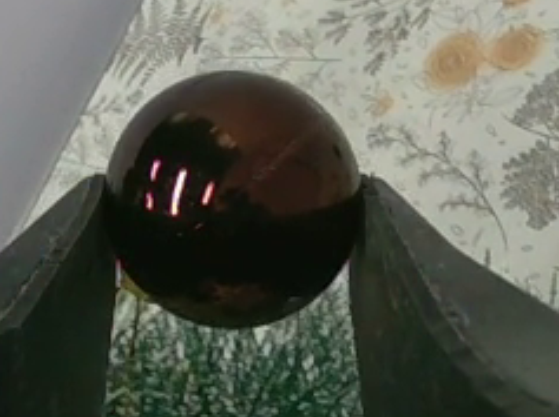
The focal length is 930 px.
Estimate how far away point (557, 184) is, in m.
0.463
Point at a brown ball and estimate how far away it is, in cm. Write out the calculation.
Location: (232, 203)
Edges: (104, 200), (359, 200)
Apparent span = 359 - 104 = 255 px
Physical span ≈ 3.6 cm
Distance = focal length · physical span / apparent span = 930 · 3.6 / 255 = 13.1 cm
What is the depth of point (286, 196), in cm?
12.1
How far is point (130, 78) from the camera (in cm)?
80.2
